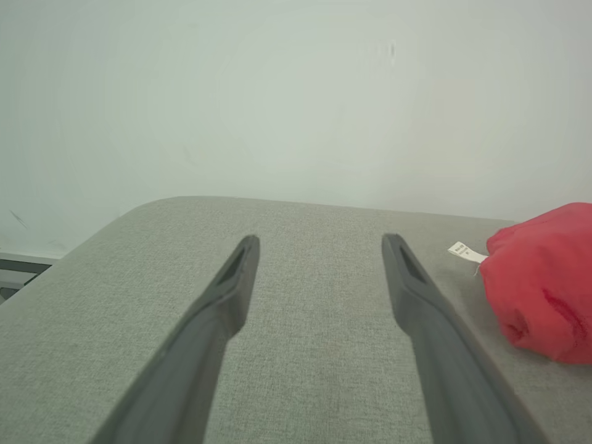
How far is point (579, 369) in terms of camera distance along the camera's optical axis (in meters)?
0.212

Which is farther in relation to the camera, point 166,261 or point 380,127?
point 380,127

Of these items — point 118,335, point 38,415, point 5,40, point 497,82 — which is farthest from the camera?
point 5,40

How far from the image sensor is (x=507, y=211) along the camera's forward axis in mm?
628

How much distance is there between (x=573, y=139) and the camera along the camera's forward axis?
0.553 m

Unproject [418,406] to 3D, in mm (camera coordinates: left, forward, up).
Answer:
(-83, 191, -125)

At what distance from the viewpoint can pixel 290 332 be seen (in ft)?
0.815

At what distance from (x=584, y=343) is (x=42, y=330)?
1.460 feet

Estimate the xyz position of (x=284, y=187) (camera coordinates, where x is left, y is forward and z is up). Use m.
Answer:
(0.024, 0.664, 0.076)

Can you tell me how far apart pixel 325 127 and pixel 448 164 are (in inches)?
10.49

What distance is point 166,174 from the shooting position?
0.684 meters

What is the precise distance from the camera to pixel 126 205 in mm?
726

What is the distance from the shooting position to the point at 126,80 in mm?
614

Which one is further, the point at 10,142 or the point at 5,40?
the point at 10,142

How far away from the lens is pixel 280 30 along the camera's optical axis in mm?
548

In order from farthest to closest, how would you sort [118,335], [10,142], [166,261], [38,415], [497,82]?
1. [10,142]
2. [497,82]
3. [166,261]
4. [118,335]
5. [38,415]

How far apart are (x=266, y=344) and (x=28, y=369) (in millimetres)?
181

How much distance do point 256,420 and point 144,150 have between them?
2.063ft

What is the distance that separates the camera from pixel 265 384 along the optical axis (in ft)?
0.692

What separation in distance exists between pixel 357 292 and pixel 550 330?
6.14 inches

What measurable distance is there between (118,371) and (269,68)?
0.539 m

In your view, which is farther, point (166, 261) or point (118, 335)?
point (166, 261)

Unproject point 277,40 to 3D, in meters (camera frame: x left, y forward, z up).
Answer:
(0.034, 0.555, 0.330)
